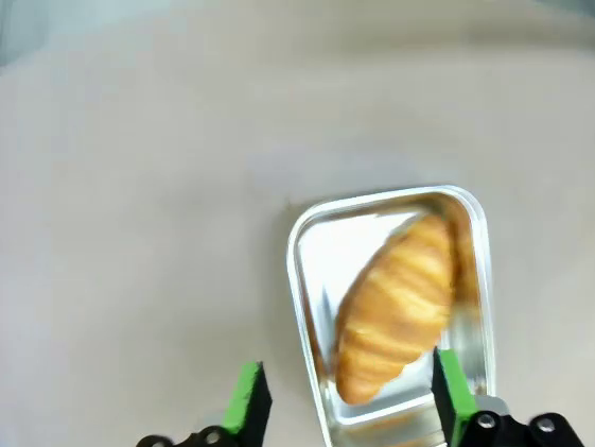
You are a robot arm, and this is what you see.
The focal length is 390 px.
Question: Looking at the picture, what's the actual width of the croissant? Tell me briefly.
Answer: I'd put it at 7.3 cm.

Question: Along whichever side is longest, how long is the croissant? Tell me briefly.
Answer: 13.5 cm or so.

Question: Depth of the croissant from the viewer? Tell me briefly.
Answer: 25.0 cm or so.

